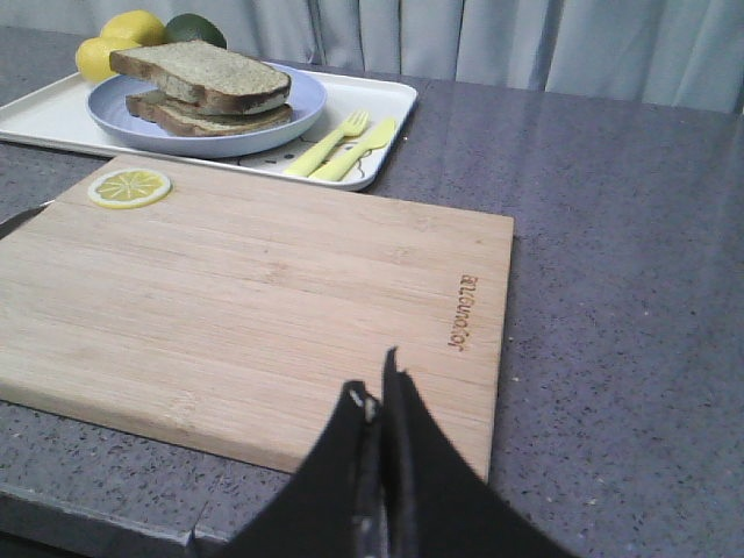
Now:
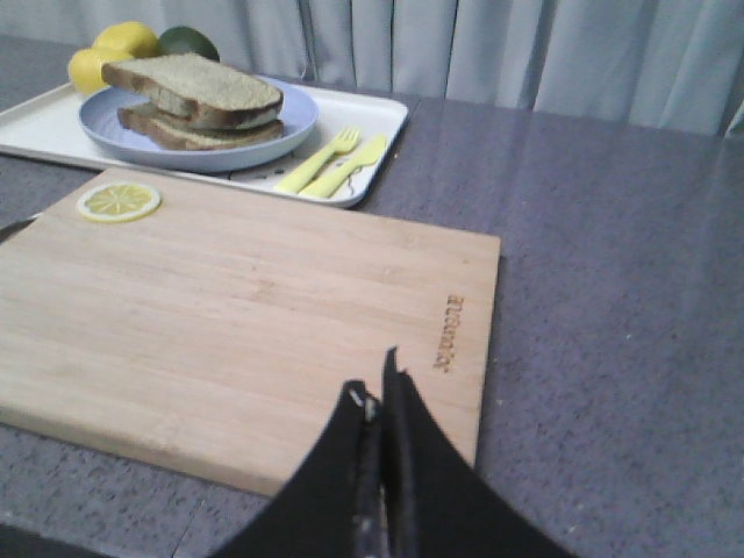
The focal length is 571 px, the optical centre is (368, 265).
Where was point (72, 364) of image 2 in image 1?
[88, 346]
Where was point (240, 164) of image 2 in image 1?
[249, 149]
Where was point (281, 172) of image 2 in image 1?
[291, 156]
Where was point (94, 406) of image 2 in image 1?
[111, 386]
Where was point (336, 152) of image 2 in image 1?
[345, 136]
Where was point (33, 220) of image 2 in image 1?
[45, 207]
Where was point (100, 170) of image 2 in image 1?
[110, 157]
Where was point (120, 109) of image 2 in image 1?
[128, 97]
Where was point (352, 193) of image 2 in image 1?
[362, 176]
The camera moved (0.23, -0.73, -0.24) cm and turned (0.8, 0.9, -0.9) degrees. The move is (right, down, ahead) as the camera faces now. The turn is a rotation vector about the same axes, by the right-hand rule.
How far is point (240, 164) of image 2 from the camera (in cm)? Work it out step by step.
In image 1: (249, 149)
Lens distortion: small
Without the rotation = (249, 149) rotated by (-0.8, -0.9, 0.9) degrees = (242, 155)
Disparity in y = 155 - 164 = -9 px, too small to triangulate
Depth by eye ~ 50.9 cm
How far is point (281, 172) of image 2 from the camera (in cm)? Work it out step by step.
In image 1: (291, 156)
Lens distortion: small
Without the rotation = (291, 156) rotated by (-0.8, -0.9, 0.9) degrees = (284, 163)
Disparity in y = 163 - 172 = -9 px, too small to triangulate
Depth by eye ~ 53.8 cm
